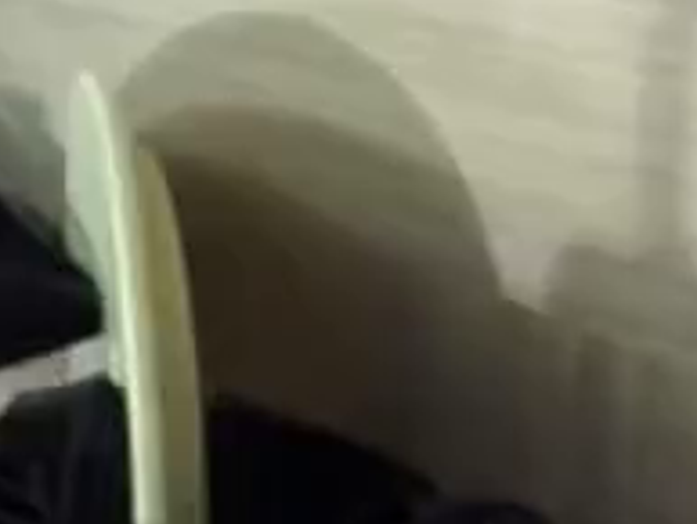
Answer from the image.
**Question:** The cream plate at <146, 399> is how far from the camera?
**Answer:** 16.1 centimetres

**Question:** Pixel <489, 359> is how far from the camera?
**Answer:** 19.7 centimetres

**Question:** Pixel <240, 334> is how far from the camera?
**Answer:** 22.9 centimetres

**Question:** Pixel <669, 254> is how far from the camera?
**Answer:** 17.5 centimetres

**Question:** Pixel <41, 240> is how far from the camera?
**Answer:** 25.2 centimetres

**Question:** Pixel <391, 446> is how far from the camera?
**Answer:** 21.5 centimetres

